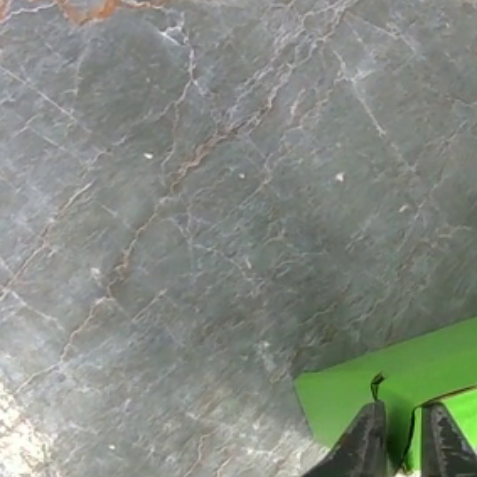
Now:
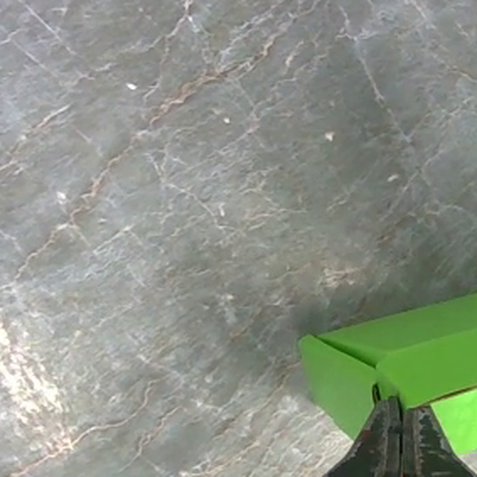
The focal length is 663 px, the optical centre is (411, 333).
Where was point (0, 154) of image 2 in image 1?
[32, 239]
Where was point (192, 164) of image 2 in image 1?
[215, 222]
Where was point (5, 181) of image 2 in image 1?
[41, 264]
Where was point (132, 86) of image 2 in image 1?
[149, 156]
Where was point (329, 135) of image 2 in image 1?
[340, 176]
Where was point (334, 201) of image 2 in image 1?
[352, 238]
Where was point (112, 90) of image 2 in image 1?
[130, 161]
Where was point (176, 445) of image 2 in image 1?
out of view
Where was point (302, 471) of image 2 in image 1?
out of view
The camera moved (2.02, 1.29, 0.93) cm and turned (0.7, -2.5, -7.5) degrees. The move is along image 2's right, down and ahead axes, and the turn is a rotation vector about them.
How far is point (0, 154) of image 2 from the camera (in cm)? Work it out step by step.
In image 1: (32, 239)
Lens distortion: too large to triangulate
Estimated depth: about 19.0 cm
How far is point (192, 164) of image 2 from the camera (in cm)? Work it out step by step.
In image 1: (215, 222)
Lens distortion: small
Corrected for the turn = (215, 222) rotated by (-0.7, 2.5, 7.5) degrees = (262, 209)
Shift in x = 262 - 192 = 70 px
Pixels from centre = 262 - 411 = -149 px
Depth = (focal length * move right - pixels from centre * move ahead) / shift = (663 * 2.02 - (-149) * 0.93) / 70 = (1339.26 - (-138.57)) / 70 = 1477.83 / 70 = 21.1 cm
